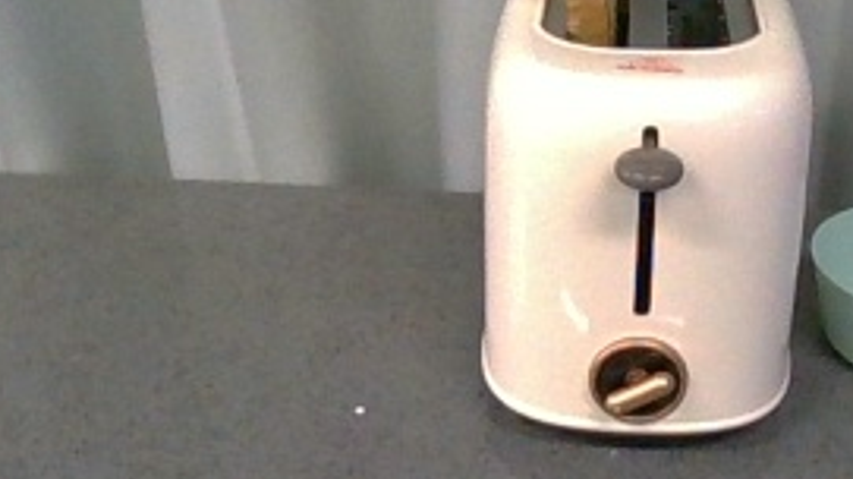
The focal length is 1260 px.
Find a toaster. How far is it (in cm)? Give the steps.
Location: (646, 159)
Edge pixels: (485, 186), (803, 190)
Size in pixels = √((803 − 485)² + (190 − 186)²) = 318 px
Actual size ≈ 12.3 cm
Depth = focal length × actual size / size in pixels = 1260 × 12.3 / 318 = 48.7 cm
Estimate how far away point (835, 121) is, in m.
0.734
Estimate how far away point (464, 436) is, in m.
0.549
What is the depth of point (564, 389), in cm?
51.5
